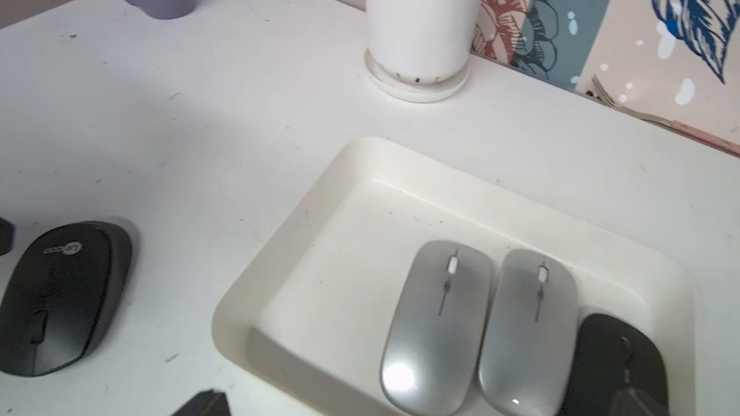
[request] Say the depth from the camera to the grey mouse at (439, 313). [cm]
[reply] 27.0 centimeters
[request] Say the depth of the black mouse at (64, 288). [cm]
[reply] 24.5 centimeters
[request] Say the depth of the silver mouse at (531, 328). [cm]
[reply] 26.2 centimeters
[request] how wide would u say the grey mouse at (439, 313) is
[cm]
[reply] 5.8 centimeters
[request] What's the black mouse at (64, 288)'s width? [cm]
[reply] 6.6 centimeters
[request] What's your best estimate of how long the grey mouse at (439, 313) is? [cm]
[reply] 11.4 centimeters
